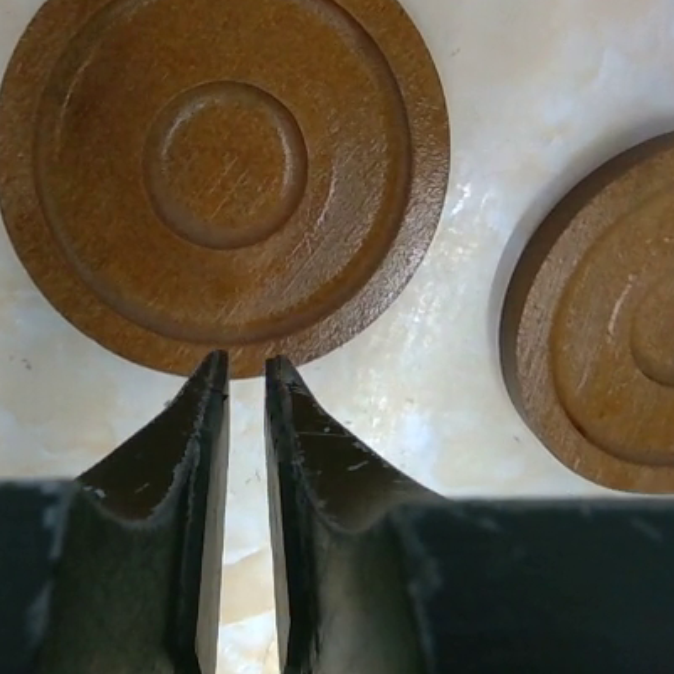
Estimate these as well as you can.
**Does the direction the gripper faces take it within 10 mm of the dark wooden coaster @ [222, 128]?
A. Yes
B. No**
B

**How far back from the lens is the dark wooden coaster @ [222, 128]?
A. 157 mm
B. 228 mm**
A

